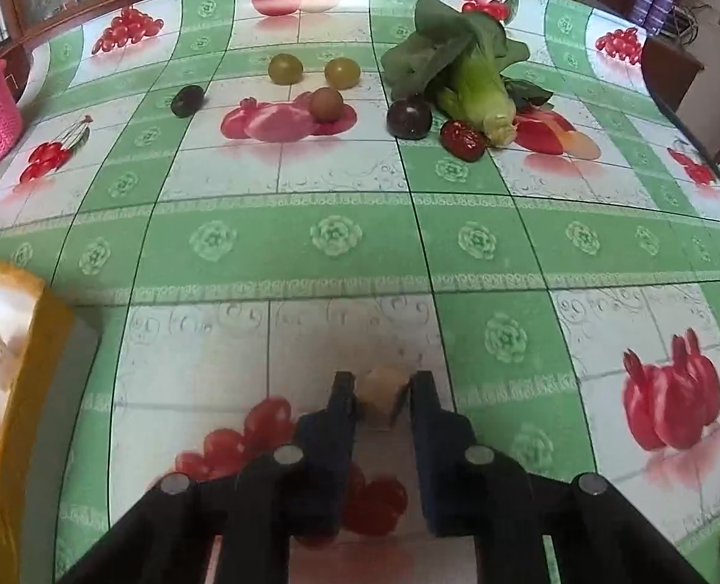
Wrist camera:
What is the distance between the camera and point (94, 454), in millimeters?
111 mm.

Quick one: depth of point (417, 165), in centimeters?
Looks like 19.9 cm.

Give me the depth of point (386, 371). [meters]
0.121 m or so.

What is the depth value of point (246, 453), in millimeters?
119 mm from the camera.

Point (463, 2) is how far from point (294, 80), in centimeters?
About 21.0 cm, straight-line.

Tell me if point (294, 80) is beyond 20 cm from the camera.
yes

